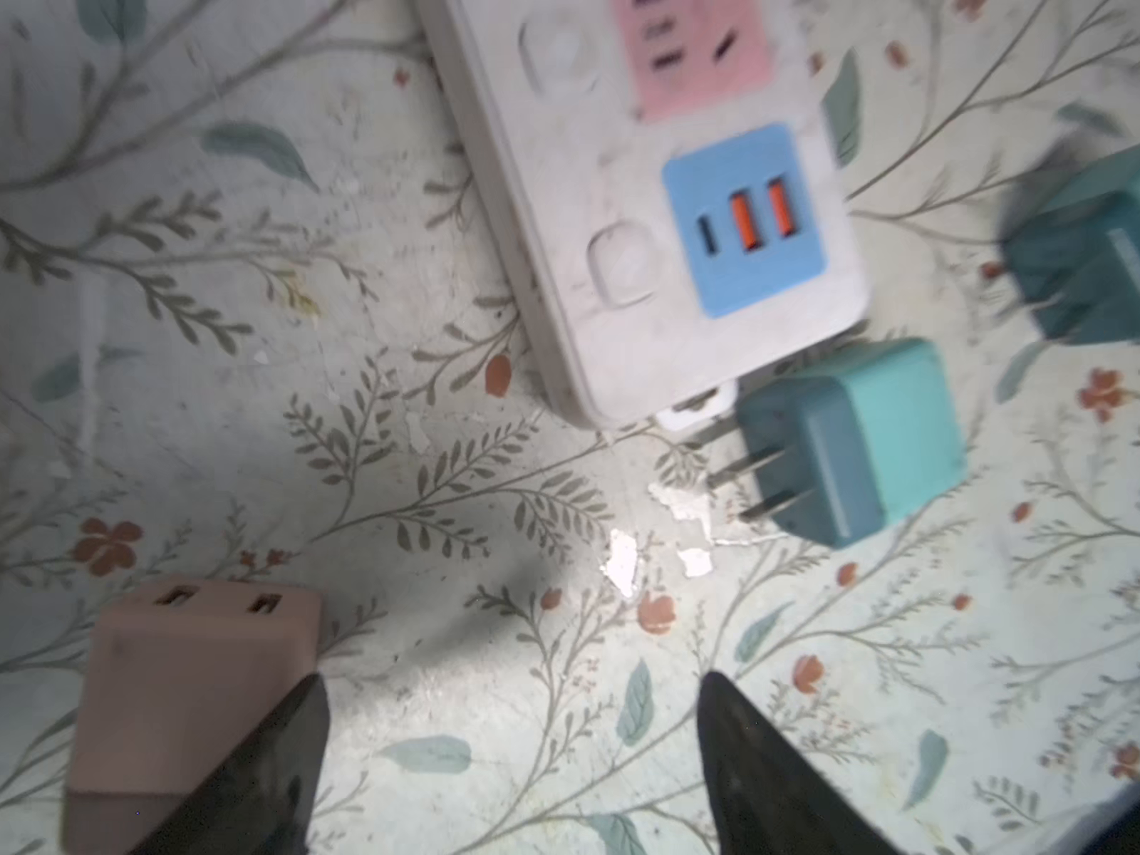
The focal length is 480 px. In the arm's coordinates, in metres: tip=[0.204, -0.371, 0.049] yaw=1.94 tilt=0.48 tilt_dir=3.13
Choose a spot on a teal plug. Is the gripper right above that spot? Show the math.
Teal plug: at (848, 444)
Where the gripper would land: (480, 622)
Offset right in the picture: about 0.089 m
Offset up in the picture: about 0.046 m
Picture right, in the arm's axes = (cos(yaw), sin(yaw)) = (cos(1.94), sin(1.94)) = (-0.361, 0.933)
Picture up, in the arm's axes = (-sin(yaw), cos(yaw)) = (-0.933, -0.361)
Move = offset right * picture right + offset up * picture up = 0.089 * (-0.361, 0.933) + 0.046 * (-0.933, -0.361) = (-0.075, 0.066) m
New position = tip + move = (0.204, -0.371) + (-0.075, 0.066) = (0.129, -0.305) m
Length of the move = sqrt((-0.075)^2 + 0.066^2) = 0.100 m
Lined up (within 0.02 m)? 0.100 >= 0.02, so no
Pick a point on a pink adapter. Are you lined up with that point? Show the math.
Pink adapter: at (198, 667)
Where the gripper would land: (480, 622)
Offset right in the picture: about -0.060 m
Offset up in the picture: about 0.007 m (measured in the arm's xy plane; from this camera angle, the point appears below the landing spot)
Picture right, in the arm's axes = (cos(yaw), sin(yaw)) = (cos(1.94), sin(1.94)) = (-0.361, 0.933)
Picture up, in the arm's axes = (-sin(yaw), cos(yaw)) = (-0.933, -0.361)
Move = offset right * picture right + offset up * picture up = -0.060 * (-0.361, 0.933) + 0.007 * (-0.933, -0.361) = (0.015, -0.059) m
New position = tip + move = (0.204, -0.371) + (0.015, -0.059) = (0.219, -0.430) m
Length of the move = sqrt(0.015^2 + (-0.059)^2) = 0.061 m
Lined up (within 0.02 m)? 0.061 >= 0.02, so no
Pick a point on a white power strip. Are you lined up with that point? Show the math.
White power strip: at (627, 355)
Where the gripper would land: (480, 622)
Offset right in the picture: about 0.027 m
Offset up in the picture: about 0.065 m
Picture right, in the arm's axes = (cos(yaw), sin(yaw)) = (cos(1.94), sin(1.94)) = (-0.361, 0.933)
Picture up, in the arm's axes = (-sin(yaw), cos(yaw)) = (-0.933, -0.361)
Move = offset right * picture right + offset up * picture up = 0.027 * (-0.361, 0.933) + 0.065 * (-0.933, -0.361) = (-0.070, 0.002) m
New position = tip + move = (0.204, -0.371) + (-0.070, 0.002) = (0.134, -0.369) m
Length of the move = sqrt((-0.070)^2 + 0.002^2) = 0.070 m
Lined up (within 0.02 m)? 0.070 >= 0.02, so no
